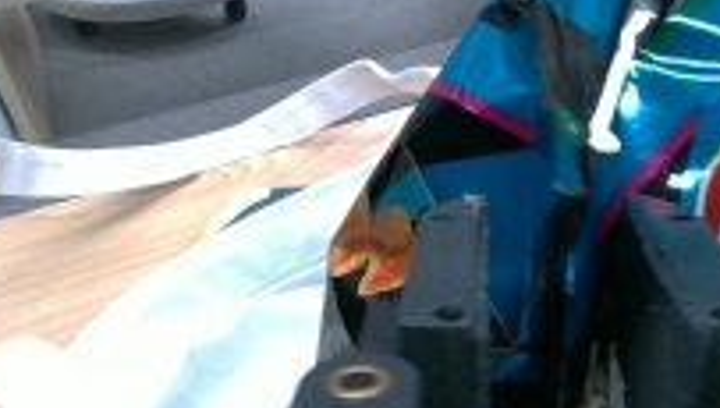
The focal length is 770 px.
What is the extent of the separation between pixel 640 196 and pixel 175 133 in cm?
149.8

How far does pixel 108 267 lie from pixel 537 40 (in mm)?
299

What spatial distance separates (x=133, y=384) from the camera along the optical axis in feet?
0.816

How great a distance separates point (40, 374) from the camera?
0.230 metres

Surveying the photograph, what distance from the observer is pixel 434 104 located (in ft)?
0.441

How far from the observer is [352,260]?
14.7cm

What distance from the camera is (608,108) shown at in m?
0.105

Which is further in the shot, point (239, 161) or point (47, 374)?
point (239, 161)

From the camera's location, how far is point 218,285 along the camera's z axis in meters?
0.277

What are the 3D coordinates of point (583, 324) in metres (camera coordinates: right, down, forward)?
(0.030, 0.016, 0.100)

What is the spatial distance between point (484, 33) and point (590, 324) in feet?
0.182

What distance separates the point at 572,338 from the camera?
0.099 m

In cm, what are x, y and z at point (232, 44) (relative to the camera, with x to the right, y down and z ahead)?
(-27.9, -35.9, 180.3)

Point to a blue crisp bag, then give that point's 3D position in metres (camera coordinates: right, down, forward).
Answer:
(714, 147), at (0.053, -0.009, 0.109)

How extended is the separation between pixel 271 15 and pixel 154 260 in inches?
62.58

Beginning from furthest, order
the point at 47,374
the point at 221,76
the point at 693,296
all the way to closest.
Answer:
1. the point at 221,76
2. the point at 47,374
3. the point at 693,296

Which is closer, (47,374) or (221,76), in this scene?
(47,374)

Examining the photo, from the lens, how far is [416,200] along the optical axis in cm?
13.7
